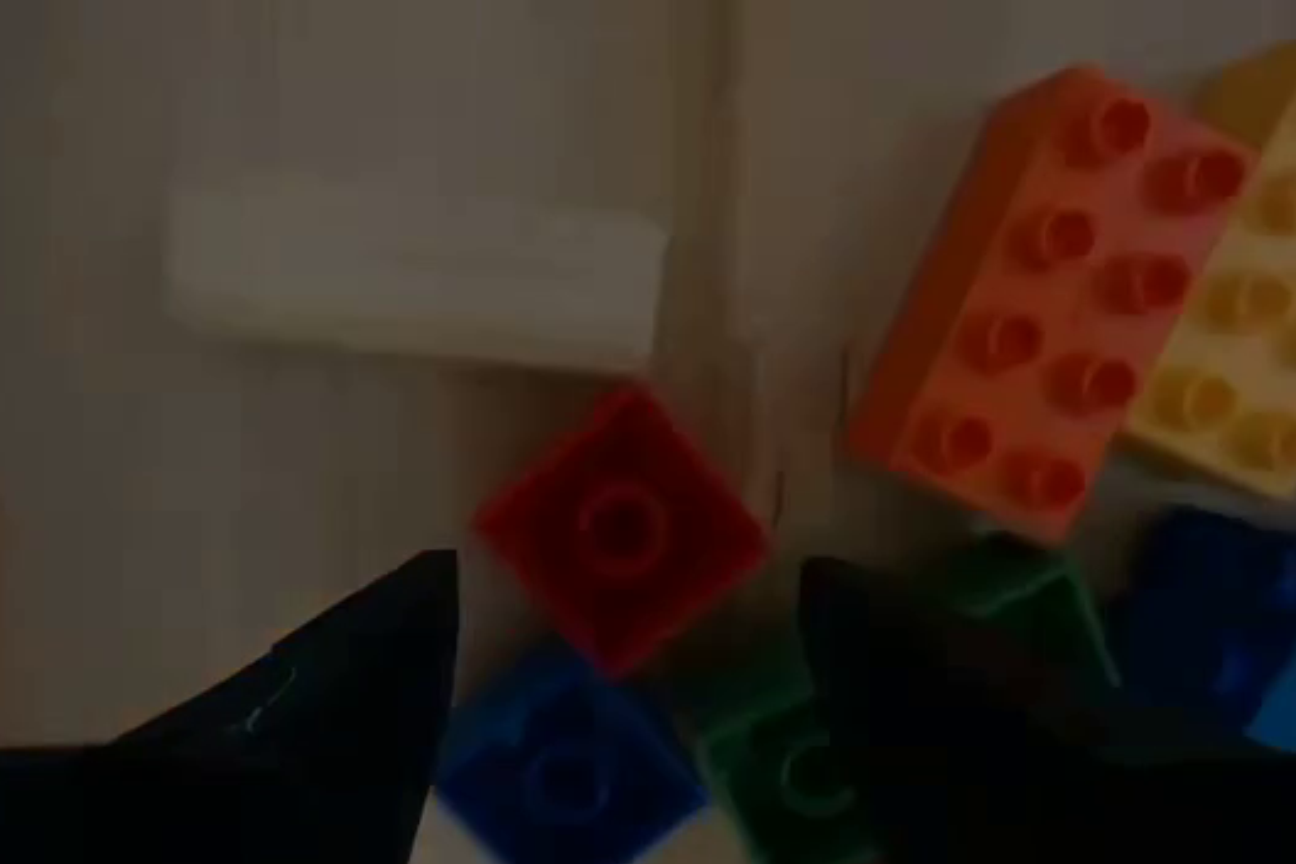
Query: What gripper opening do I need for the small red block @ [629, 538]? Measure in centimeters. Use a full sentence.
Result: The width of the small red block @ [629, 538] is 3.1 centimetres.
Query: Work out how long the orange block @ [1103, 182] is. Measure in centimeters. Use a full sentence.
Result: The overall length of the orange block @ [1103, 182] works out to 6.2 centimetres.
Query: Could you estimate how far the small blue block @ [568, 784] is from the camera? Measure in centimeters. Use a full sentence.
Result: In camera coordinates, the small blue block @ [568, 784] has a depth of 12.2 centimetres.
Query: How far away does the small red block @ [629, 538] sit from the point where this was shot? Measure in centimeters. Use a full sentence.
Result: Relative to the camera, the small red block @ [629, 538] sits at a depth of 11.7 centimetres.
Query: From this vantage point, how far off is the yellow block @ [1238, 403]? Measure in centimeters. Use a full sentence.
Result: The camera sees the yellow block @ [1238, 403] at a depth of 12.1 centimetres.
